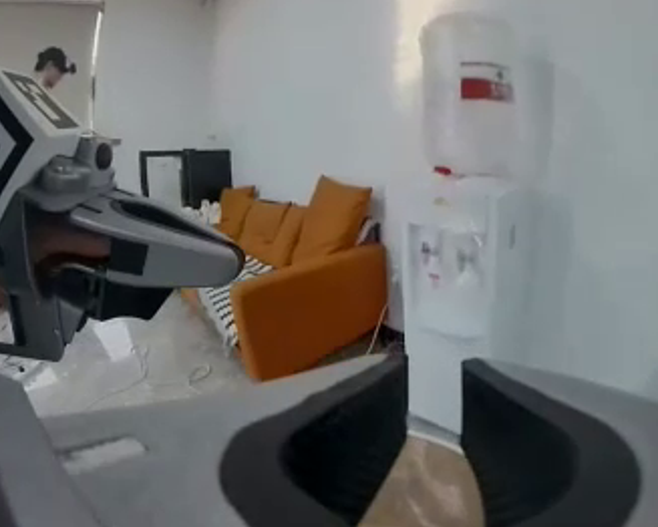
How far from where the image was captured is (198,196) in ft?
8.125

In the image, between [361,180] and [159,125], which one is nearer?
[361,180]

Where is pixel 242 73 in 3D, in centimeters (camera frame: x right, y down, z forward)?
(-78.2, -146.7, 223.8)

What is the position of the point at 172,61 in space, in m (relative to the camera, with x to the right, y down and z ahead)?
(-1.662, -1.835, 2.614)

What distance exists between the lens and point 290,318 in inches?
46.30

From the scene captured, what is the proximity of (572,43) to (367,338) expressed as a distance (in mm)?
1479

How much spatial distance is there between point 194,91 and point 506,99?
3.126 m

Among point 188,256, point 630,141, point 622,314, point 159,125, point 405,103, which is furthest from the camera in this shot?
point 159,125

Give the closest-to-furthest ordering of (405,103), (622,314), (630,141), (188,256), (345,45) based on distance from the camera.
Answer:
1. (188,256)
2. (630,141)
3. (622,314)
4. (405,103)
5. (345,45)

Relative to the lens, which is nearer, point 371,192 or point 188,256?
point 188,256

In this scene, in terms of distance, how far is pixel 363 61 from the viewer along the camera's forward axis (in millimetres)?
1227

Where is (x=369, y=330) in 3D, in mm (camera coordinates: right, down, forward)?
(182, 324, 1469)

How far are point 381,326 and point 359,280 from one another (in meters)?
0.346

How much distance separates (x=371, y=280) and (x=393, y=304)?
19.5 cm

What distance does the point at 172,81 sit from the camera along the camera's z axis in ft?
8.778

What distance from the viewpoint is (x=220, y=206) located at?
2.450 m

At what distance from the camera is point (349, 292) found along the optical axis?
1326 mm

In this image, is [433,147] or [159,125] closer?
[433,147]

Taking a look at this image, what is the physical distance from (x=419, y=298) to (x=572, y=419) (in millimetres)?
869

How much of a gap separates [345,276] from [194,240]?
1.107m

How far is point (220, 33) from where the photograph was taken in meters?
2.555

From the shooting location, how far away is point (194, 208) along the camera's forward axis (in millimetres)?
2472

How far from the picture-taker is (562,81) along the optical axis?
61.1 centimetres
